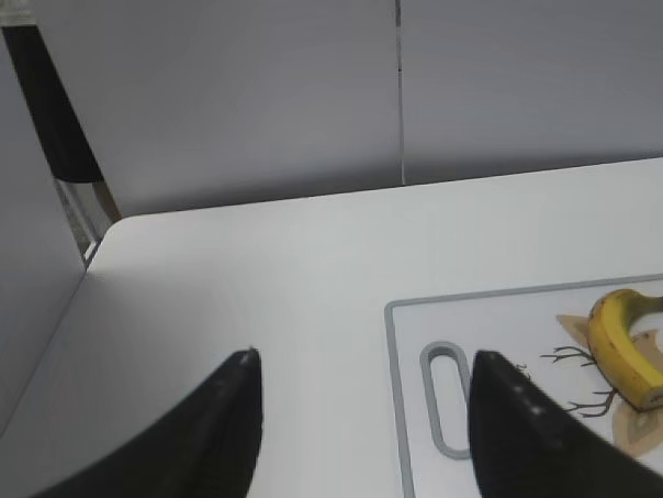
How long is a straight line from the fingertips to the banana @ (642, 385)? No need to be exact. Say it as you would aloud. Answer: three hundred seventy-three millimetres
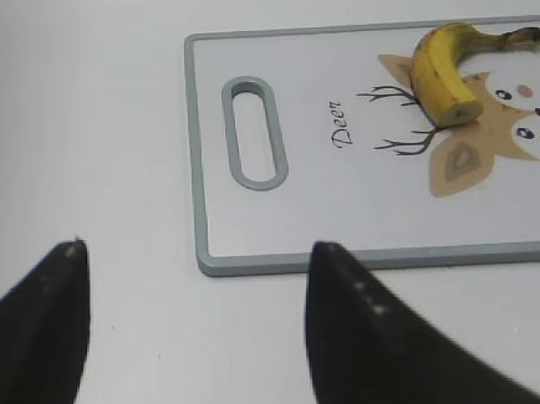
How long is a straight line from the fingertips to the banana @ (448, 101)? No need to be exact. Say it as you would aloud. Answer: three hundred sixty-two millimetres
